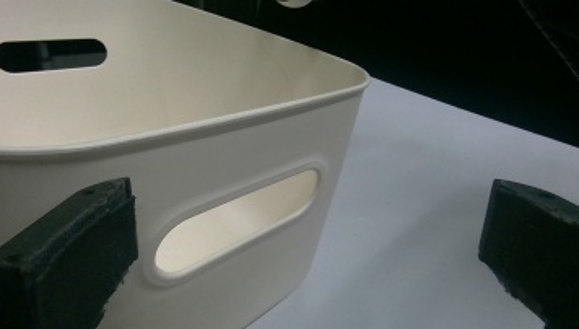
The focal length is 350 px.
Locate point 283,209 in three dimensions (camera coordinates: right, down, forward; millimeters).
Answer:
(-4, 33, 262)

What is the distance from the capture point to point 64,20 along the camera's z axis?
28.1 centimetres

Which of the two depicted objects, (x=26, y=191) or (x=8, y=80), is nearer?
(x=26, y=191)

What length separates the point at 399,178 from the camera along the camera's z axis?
15.65 inches

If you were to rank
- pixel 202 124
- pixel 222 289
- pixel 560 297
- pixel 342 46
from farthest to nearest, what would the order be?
pixel 342 46
pixel 222 289
pixel 202 124
pixel 560 297

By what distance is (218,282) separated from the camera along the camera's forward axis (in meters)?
0.162

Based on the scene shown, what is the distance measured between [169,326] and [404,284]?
178 mm

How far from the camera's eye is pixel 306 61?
21.4cm

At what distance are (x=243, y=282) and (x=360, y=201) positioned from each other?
0.196 metres

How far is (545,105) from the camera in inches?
27.13

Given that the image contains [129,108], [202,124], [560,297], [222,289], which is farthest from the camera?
[129,108]

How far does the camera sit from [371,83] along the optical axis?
69.2 cm

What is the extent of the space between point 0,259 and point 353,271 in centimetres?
24.5

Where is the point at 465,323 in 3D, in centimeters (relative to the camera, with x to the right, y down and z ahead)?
(11.9, 10.7, 24.1)

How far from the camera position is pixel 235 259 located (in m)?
0.160

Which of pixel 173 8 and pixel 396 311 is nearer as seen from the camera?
pixel 396 311

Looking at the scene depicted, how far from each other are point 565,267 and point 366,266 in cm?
21.8

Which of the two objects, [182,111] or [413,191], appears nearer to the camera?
[182,111]

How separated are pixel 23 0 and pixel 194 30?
127mm

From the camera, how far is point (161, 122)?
35.5 cm

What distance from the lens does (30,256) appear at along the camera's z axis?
5.0cm

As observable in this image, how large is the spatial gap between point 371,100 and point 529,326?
0.422 meters

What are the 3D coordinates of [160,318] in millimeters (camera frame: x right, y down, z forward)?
(-53, 63, 142)
